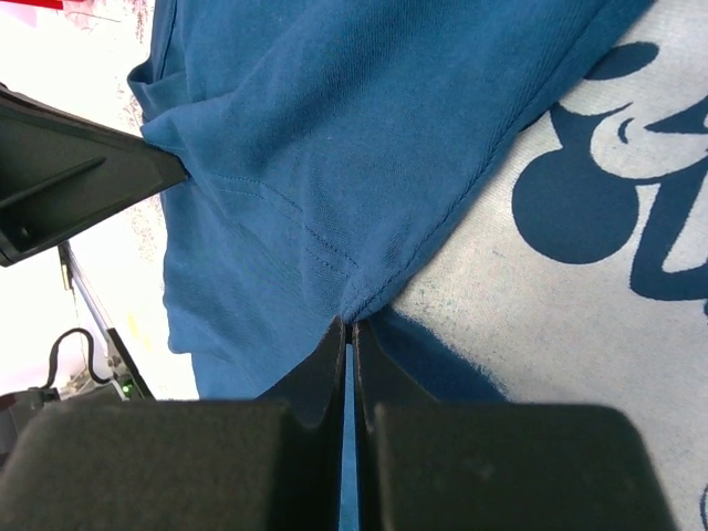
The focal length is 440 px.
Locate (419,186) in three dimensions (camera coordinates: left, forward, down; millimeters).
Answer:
(-18, 122, -24)

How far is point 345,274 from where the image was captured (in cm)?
15.4

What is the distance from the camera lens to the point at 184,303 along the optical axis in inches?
10.16

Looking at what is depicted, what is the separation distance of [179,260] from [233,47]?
13.8 cm

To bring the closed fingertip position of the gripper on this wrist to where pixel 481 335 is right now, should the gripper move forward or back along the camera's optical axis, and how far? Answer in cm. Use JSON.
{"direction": "back", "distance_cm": 3.0}

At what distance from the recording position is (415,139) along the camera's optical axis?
0.119 m

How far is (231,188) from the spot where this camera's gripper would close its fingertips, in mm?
86

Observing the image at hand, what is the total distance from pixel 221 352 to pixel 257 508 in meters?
0.226

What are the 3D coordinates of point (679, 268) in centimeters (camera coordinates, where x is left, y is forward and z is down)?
(-6.2, 8.2, 0.0)

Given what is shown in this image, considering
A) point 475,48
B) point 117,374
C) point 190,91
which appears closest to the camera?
point 475,48

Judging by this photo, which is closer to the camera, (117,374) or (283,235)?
(283,235)

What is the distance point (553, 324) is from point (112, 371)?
547mm

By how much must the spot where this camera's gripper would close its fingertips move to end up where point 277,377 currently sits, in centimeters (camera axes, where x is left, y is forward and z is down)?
(3.6, 6.2, 3.3)

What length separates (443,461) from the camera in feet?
0.102

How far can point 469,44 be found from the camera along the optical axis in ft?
0.333

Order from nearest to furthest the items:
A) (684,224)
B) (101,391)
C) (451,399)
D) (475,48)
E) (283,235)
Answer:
(684,224) → (475,48) → (451,399) → (283,235) → (101,391)

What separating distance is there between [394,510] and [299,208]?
14.3 centimetres

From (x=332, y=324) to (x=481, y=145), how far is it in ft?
0.222

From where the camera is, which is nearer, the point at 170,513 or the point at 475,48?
the point at 170,513

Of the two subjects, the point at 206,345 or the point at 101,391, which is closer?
the point at 206,345

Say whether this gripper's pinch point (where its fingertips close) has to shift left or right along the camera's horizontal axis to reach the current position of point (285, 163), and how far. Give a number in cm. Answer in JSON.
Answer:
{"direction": "left", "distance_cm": 2.4}

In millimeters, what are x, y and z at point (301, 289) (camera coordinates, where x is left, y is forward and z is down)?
(22, 180, 8)

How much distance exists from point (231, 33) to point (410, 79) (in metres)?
0.095

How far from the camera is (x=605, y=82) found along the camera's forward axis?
0.277 ft

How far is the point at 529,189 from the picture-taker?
0.101 metres

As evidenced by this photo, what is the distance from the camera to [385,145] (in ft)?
0.418

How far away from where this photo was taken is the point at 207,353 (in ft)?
0.855
